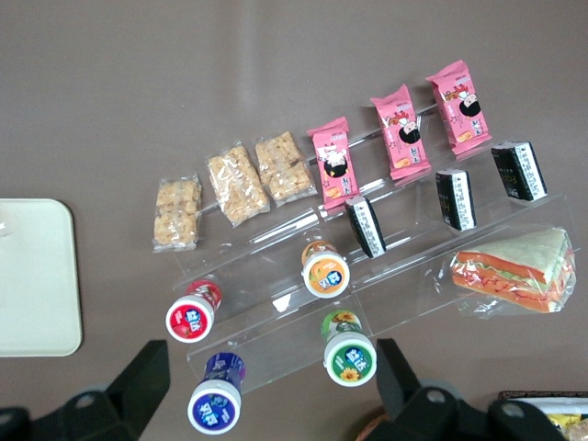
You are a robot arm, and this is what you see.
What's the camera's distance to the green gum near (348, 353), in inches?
approx. 14.5 inches

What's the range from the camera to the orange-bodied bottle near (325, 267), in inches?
approx. 16.5 inches

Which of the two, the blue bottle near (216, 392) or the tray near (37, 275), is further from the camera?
the tray

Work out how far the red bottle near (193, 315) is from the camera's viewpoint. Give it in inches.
approx. 16.6 inches

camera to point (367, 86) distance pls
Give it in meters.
approx. 0.555 meters

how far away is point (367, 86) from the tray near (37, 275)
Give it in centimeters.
approx. 61.8 centimeters

